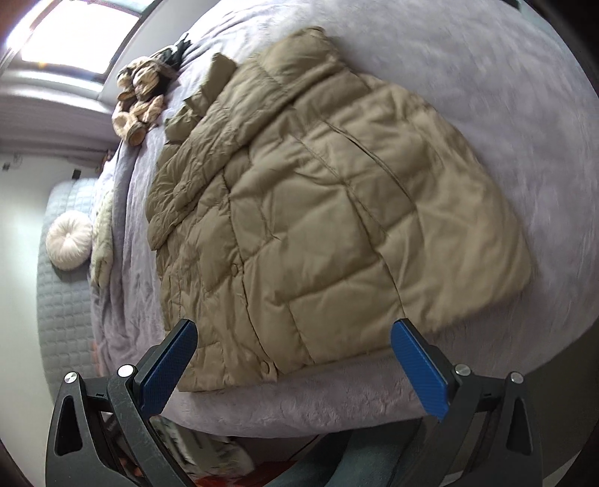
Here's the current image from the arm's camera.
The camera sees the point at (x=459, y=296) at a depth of 14 centimeters.
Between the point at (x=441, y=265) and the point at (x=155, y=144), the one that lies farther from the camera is the point at (x=155, y=144).
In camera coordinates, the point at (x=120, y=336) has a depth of 71 centimeters.
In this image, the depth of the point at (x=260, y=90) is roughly 28 centimeters.
